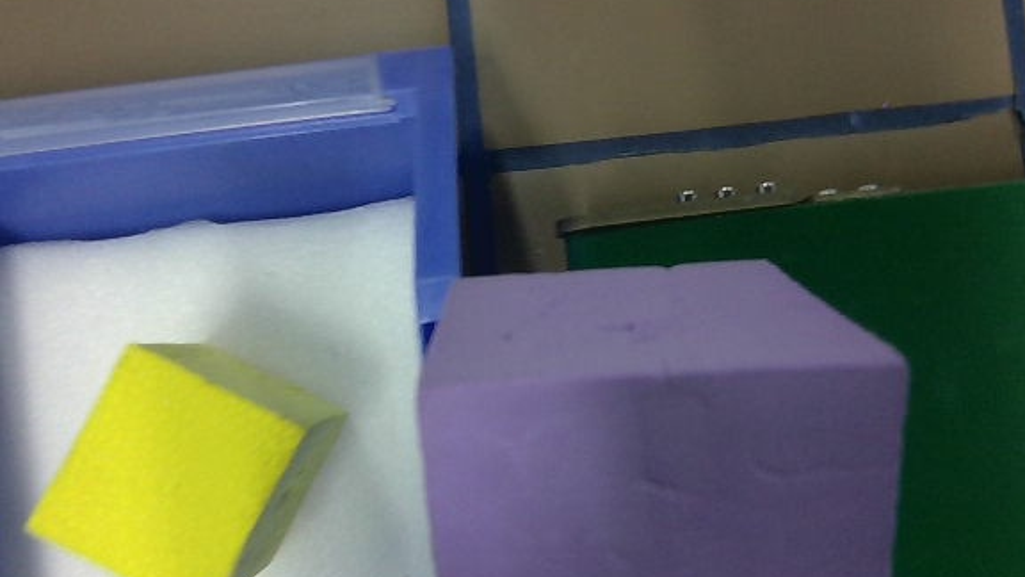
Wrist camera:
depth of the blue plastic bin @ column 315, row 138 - 279 mm
